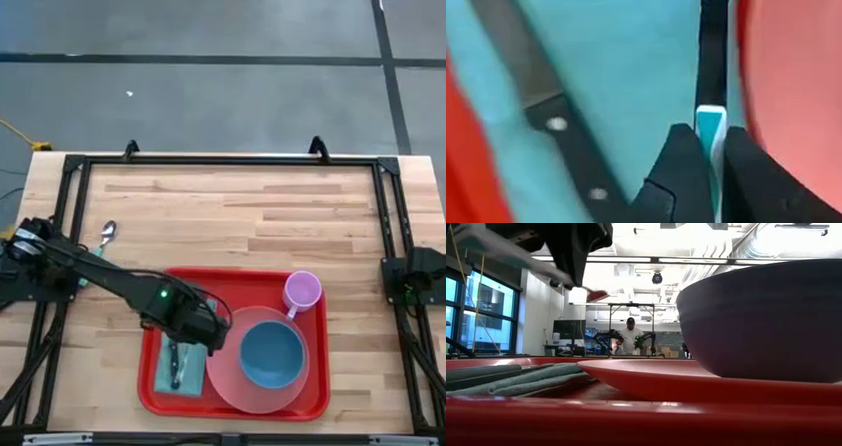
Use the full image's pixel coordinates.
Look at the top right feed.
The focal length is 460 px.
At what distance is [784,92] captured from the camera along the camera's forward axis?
0.216 meters

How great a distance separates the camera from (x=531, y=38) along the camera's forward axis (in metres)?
0.206

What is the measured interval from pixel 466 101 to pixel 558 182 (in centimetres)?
6.1

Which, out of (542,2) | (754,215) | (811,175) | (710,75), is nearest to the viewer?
(754,215)

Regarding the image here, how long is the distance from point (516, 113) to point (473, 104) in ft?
0.064

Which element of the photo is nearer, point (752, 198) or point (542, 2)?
point (752, 198)

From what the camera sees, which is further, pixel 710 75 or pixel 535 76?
pixel 535 76

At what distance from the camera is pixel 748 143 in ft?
0.311

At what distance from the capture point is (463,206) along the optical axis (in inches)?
9.29

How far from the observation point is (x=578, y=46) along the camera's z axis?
8.26 inches

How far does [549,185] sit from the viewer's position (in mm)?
241

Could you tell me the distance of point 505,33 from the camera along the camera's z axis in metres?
0.206

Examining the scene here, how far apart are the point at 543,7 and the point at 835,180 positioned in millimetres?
171

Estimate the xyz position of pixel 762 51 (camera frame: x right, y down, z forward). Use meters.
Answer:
(0.055, -0.028, 0.207)

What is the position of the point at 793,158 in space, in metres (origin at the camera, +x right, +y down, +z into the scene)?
(0.076, 0.024, 0.230)

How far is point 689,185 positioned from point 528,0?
0.490 ft

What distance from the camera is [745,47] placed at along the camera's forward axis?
0.640 ft

